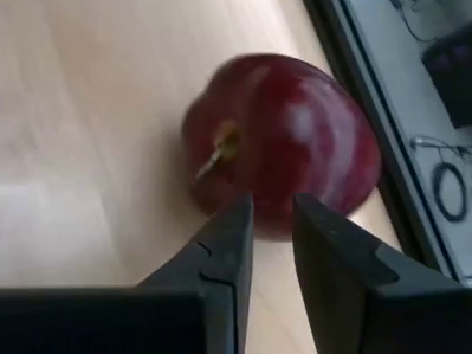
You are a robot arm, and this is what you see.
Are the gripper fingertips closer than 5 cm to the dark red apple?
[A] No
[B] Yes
[B] Yes
